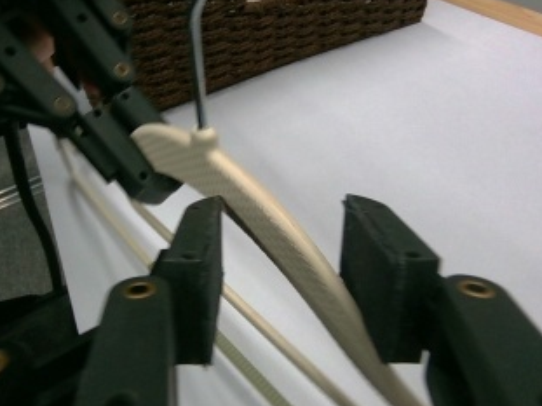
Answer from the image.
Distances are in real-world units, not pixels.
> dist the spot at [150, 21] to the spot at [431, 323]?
Approx. 301 mm.
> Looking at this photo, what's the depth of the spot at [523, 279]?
Approx. 222 mm.
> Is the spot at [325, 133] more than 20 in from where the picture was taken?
No.
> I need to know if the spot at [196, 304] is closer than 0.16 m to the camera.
Yes.
